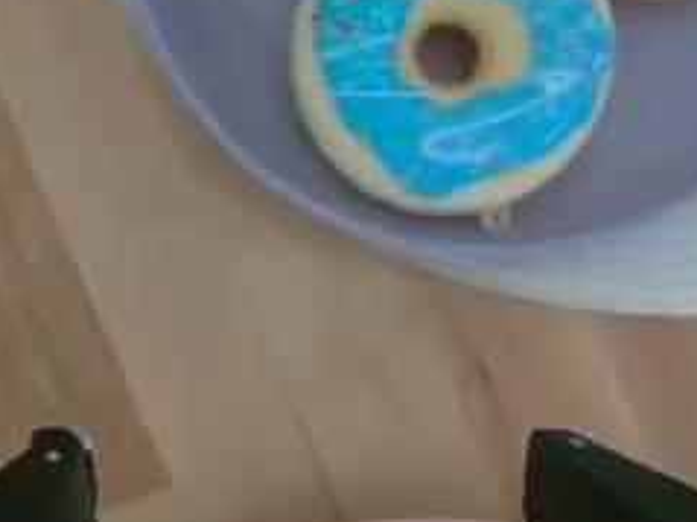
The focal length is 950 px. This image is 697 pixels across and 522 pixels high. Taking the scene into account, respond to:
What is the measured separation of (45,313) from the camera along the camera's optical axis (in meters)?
0.28

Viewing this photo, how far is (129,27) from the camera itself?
27.9 centimetres

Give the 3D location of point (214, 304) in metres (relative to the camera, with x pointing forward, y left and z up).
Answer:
(0.279, 0.040, -0.013)

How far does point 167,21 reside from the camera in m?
0.26

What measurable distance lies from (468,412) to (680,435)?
61mm

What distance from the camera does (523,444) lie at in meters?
0.28

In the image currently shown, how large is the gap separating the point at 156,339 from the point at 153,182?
0.05 metres

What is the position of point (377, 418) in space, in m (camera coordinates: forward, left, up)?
(0.281, -0.008, -0.047)

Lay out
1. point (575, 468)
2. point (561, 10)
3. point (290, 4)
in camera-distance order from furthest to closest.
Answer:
point (290, 4)
point (561, 10)
point (575, 468)

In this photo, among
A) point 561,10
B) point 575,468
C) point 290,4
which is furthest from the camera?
point 290,4

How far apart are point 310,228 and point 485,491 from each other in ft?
0.30

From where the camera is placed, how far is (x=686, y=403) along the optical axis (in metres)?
0.29

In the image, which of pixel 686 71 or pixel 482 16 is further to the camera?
pixel 686 71

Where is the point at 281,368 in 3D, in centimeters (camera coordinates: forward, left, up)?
(27.9, 2.1, -3.2)

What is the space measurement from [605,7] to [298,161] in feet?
0.28

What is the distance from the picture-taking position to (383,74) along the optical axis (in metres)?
0.25

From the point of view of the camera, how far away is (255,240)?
280 millimetres

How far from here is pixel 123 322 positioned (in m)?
0.28

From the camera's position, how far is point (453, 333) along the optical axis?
28.3 cm

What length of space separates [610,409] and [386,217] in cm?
8.9

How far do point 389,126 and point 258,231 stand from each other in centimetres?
5.6

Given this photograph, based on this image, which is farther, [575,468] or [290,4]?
[290,4]

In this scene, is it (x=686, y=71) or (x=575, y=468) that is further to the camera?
(x=686, y=71)
